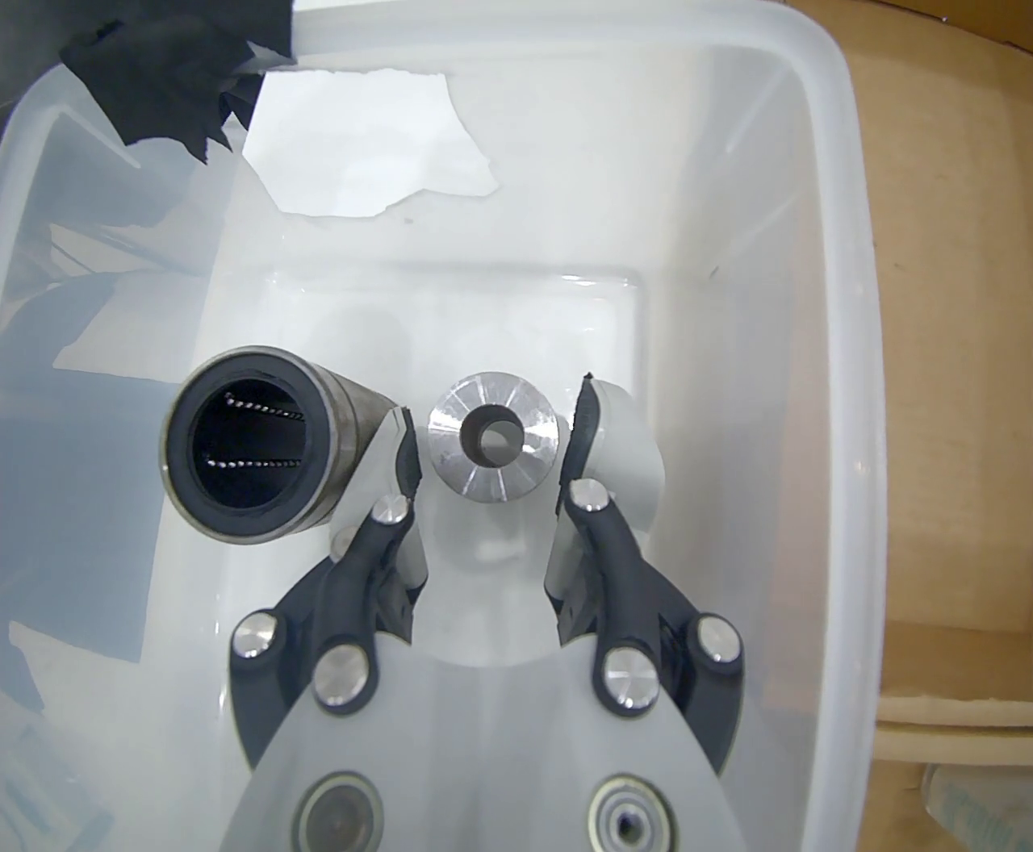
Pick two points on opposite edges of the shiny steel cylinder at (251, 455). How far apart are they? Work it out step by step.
True span ≈ 5.0 cm
Opposite edges: (206, 533), (307, 362)
Span in the image = √((307 - 206)² + (533 - 362)²) = 199 px
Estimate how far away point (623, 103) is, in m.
0.090
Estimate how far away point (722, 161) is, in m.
0.098
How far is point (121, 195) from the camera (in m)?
0.113
